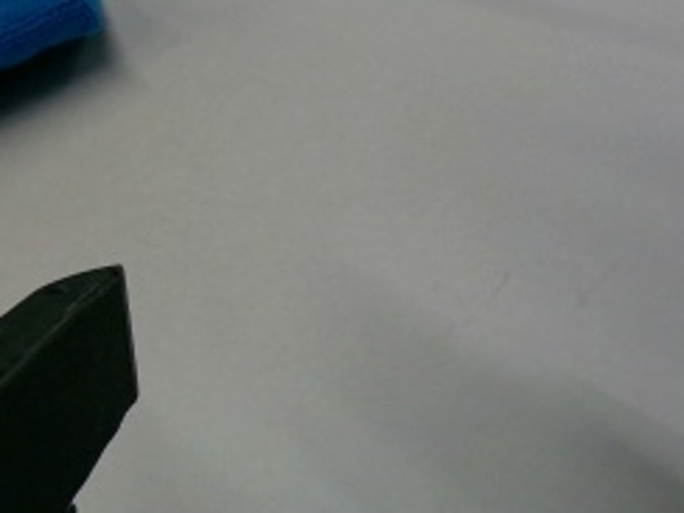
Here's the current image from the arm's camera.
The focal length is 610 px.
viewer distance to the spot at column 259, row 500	135 mm
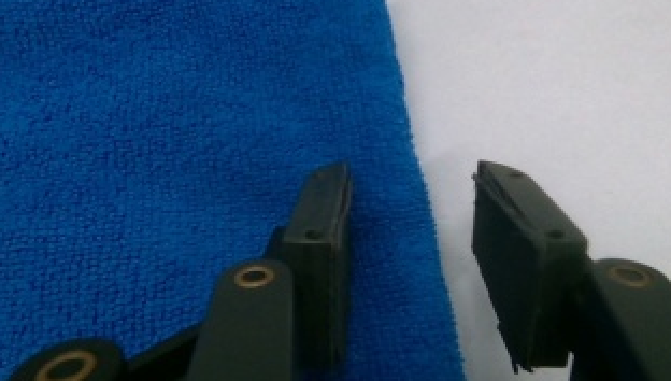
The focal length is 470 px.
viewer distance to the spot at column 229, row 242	103 mm
